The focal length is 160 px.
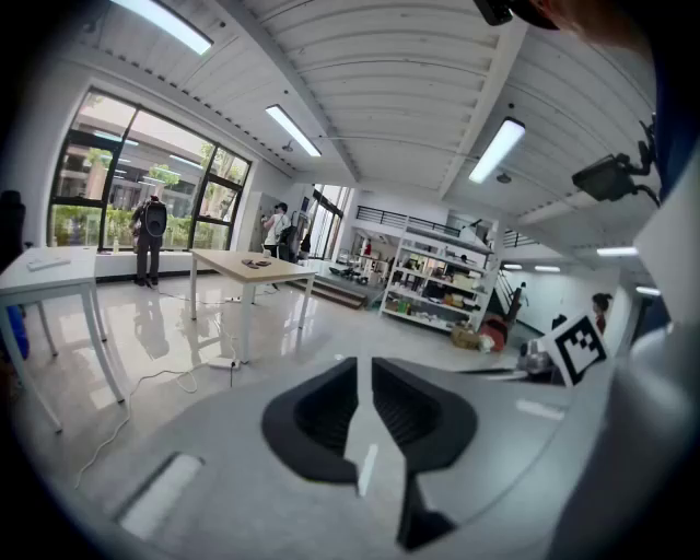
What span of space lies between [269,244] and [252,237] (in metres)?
0.480

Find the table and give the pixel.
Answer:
(236, 259)

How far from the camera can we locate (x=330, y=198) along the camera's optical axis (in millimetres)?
4883

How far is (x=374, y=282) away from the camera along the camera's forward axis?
4.415 meters

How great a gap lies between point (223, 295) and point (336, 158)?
121.00 inches

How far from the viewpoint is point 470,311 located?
2.525 m

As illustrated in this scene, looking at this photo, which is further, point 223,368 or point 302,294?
point 302,294

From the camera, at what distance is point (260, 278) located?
40.70 inches

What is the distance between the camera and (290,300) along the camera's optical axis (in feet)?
8.497

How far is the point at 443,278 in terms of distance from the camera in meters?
2.733

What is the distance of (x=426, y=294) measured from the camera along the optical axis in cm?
293.6

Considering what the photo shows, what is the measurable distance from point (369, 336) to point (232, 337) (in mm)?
1598

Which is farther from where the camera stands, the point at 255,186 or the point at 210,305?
the point at 255,186

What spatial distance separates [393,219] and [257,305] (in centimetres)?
434.2

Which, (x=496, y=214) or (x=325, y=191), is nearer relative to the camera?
(x=496, y=214)

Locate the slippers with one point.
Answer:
(258,264)

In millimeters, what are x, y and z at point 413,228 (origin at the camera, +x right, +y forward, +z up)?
(1003, 2702, 849)

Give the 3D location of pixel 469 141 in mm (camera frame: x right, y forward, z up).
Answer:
(1218, 1247, 1455)

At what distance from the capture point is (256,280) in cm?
99.6
